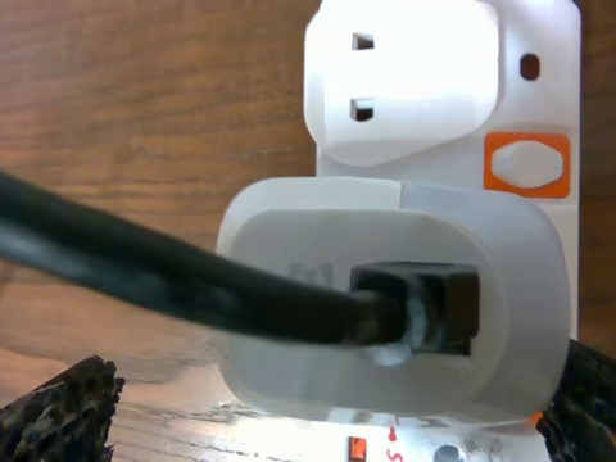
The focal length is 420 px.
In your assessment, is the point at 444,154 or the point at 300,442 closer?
the point at 444,154

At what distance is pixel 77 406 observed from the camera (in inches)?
3.16

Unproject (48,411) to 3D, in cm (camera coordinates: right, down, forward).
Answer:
(-4.6, 3.2, 7.2)

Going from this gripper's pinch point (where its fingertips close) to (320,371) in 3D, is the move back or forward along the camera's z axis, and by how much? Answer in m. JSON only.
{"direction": "back", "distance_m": 0.018}

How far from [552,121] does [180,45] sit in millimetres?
127

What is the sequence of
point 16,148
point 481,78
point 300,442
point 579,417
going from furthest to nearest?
point 16,148
point 300,442
point 481,78
point 579,417

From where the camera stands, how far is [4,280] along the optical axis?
0.577ft

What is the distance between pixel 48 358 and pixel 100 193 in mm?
72

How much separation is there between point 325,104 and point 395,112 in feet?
0.059

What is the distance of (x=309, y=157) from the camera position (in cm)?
14.1

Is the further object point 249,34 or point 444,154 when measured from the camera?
point 249,34

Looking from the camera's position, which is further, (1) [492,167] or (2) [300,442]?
(2) [300,442]

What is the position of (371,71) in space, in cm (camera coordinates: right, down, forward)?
(1.6, -4.0, 10.5)

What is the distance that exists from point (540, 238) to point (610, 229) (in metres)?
0.063

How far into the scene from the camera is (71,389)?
7.9 centimetres

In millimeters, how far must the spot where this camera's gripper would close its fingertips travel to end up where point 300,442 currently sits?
57

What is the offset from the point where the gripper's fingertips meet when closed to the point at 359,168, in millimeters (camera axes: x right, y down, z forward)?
(14, -50, 12)

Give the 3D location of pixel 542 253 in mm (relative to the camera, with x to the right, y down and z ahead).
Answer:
(40, 4, 70)

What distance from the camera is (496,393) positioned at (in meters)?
0.071

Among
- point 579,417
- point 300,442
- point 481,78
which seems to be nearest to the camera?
point 579,417

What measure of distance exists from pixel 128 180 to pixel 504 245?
138 mm

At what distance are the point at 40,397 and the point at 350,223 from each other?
6.5cm

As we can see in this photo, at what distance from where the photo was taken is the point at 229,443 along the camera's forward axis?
0.146 m

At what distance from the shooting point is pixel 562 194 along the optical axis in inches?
3.94

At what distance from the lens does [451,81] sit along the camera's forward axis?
3.88 inches

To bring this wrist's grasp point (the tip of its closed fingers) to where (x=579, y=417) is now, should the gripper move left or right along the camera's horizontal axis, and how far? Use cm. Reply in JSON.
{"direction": "right", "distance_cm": 5.1}

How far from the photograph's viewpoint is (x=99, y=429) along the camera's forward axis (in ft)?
0.291
